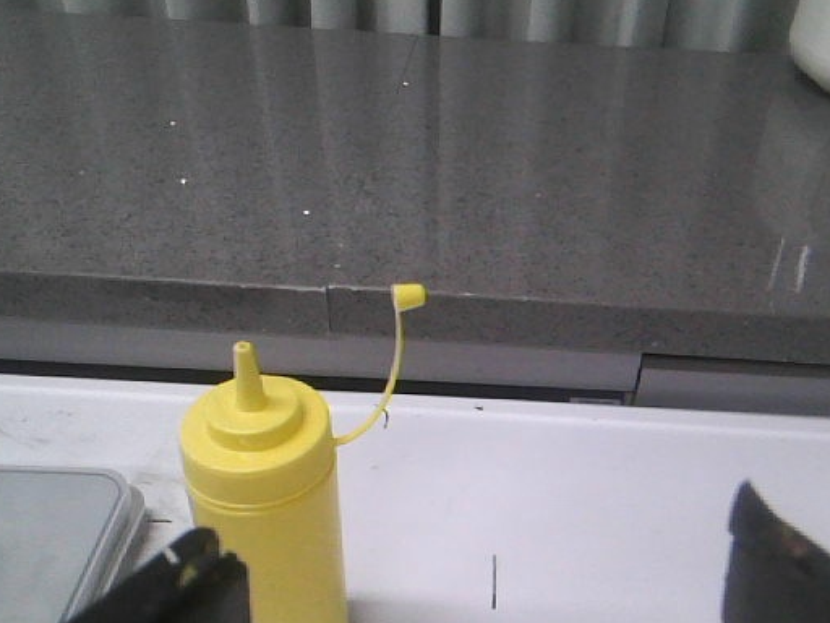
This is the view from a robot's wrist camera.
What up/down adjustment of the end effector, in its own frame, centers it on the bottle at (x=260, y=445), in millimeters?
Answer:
64 millimeters down
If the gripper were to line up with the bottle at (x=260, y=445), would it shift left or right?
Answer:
left
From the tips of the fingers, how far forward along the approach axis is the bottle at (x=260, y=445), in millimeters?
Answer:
174 millimeters
